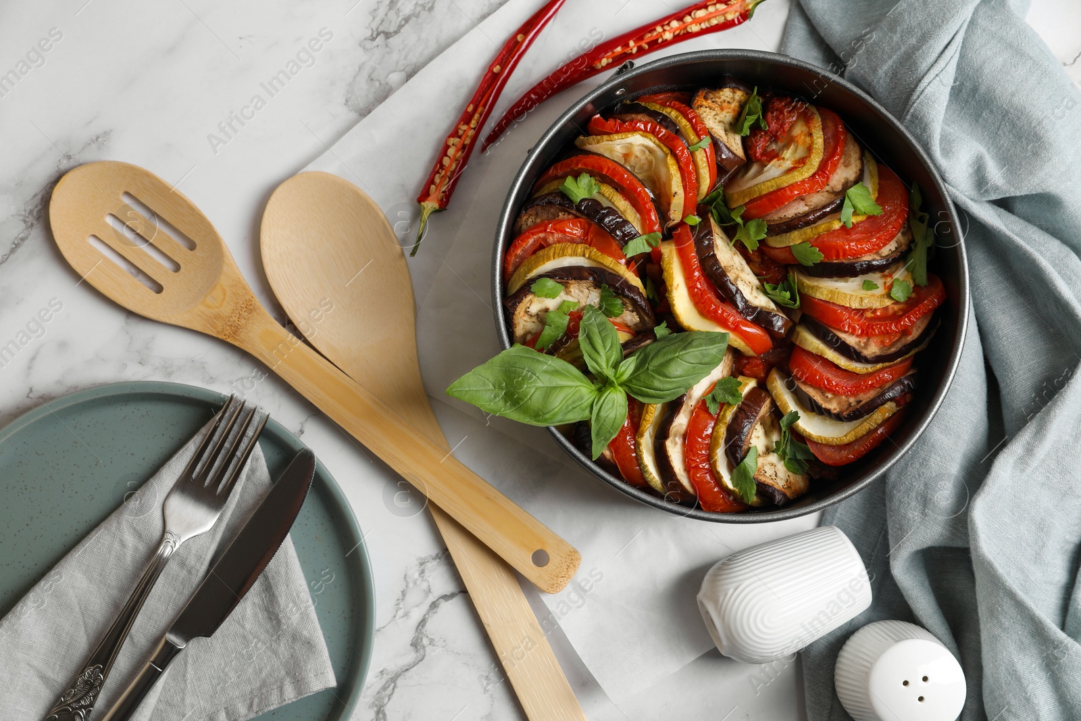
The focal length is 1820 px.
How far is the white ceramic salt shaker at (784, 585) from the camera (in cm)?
80.7
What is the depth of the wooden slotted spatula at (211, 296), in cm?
83.1
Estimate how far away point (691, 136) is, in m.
0.78
